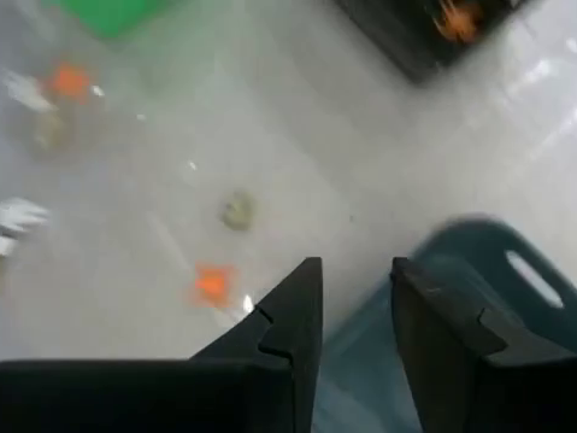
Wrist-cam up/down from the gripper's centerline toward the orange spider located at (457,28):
Up.
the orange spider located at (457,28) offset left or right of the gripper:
7.5 centimeters to the right.
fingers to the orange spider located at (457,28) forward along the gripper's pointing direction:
18.7 centimeters.
